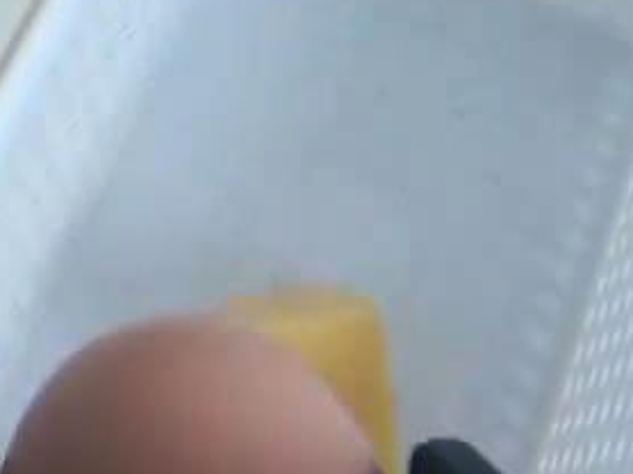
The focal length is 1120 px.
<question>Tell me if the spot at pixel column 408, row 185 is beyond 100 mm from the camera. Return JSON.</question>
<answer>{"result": true}</answer>
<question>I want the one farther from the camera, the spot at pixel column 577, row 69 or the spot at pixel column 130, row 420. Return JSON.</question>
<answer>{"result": "spot at pixel column 577, row 69"}</answer>
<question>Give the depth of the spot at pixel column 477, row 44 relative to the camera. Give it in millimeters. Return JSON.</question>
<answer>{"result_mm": 323}</answer>
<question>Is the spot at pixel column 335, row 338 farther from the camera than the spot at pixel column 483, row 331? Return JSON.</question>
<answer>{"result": false}</answer>
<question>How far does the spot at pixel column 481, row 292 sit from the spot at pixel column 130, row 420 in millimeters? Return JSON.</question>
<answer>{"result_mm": 212}</answer>
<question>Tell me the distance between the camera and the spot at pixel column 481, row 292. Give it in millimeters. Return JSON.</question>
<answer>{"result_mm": 302}</answer>
